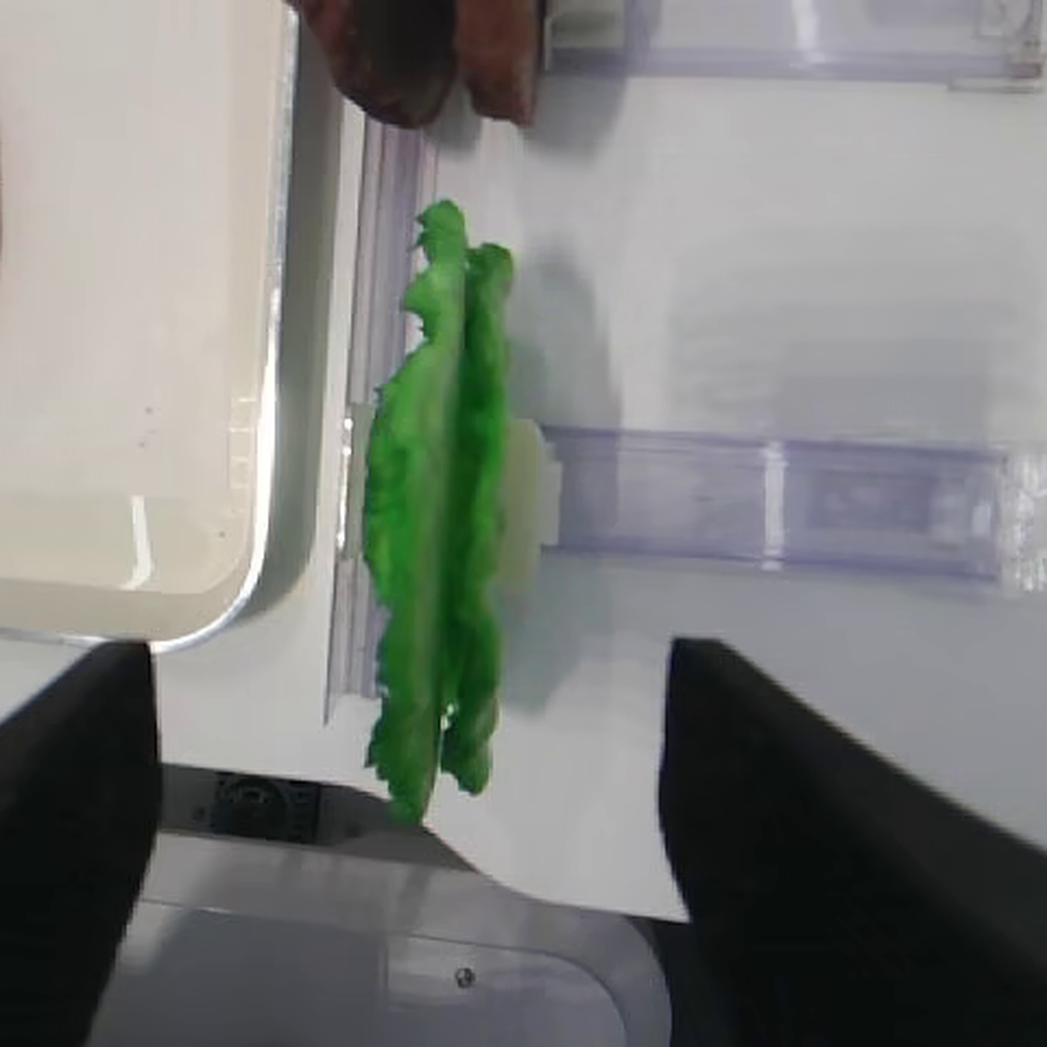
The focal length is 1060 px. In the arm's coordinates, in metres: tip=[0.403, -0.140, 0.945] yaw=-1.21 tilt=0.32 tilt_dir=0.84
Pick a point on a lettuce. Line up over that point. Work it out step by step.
Lettuce: at (448, 526)
Where the gripper would land: (459, 605)
Offset right in the picture: about -0.002 m
Offset up in the picture: about 0.014 m
Picture right, in the arm's axes = (cos(yaw), sin(yaw)) = (cos(-1.21), sin(-1.21)) = (0.353, -0.936)
Picture up, in the arm's axes = (-sin(yaw), cos(yaw)) = (0.936, 0.353)
Move = offset right * picture right + offset up * picture up = -0.002 * (0.353, -0.936) + 0.014 * (0.936, 0.353) = (0.012, 0.007) m
Goal = tip + move = (0.403, -0.140) + (0.012, 0.007) = (0.415, -0.133) m
Length of the move = sqrt(0.012^2 + 0.007^2) = 0.014 m
Lined up already (within 0.02 m)? 0.014 < 0.02, so yes
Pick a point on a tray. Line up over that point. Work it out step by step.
Tray: at (177, 592)
Where the gripper would land: (459, 605)
Offset right in the picture: about -0.090 m
Offset up in the picture: about -0.021 m
Picture right, in the arm's axes = (cos(yaw), sin(yaw)) = (cos(-1.21), sin(-1.21)) = (0.353, -0.936)
Picture up, in the arm's axes = (-sin(yaw), cos(yaw)) = (0.936, 0.353)
Move = offset right * picture right + offset up * picture up = -0.090 * (0.353, -0.936) + (-0.021) * (0.936, 0.353) = (-0.051, 0.077) m
Goal = tip + move = (0.403, -0.140) + (-0.051, 0.077) = (0.352, -0.063) m
Length of the move = sqrt((-0.051)^2 + 0.077^2) = 0.092 m
Lined up already (within 0.02 m)? 0.092 >= 0.02, so no
